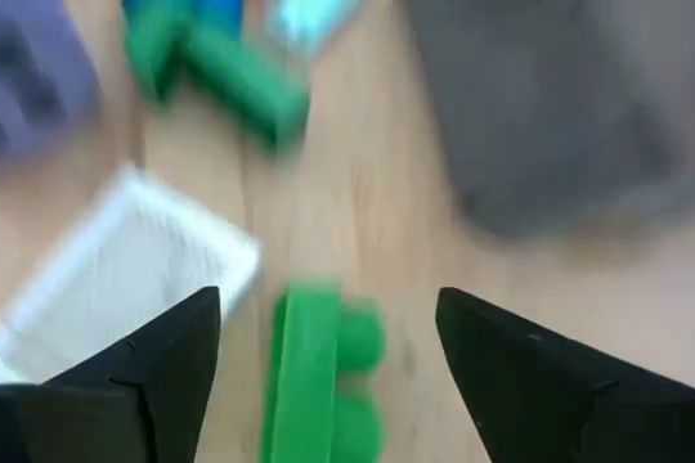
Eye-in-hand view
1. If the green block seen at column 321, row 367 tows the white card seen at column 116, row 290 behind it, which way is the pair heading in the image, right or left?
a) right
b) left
a)
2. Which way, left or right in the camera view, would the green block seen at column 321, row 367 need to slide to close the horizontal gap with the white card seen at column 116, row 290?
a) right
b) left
b)
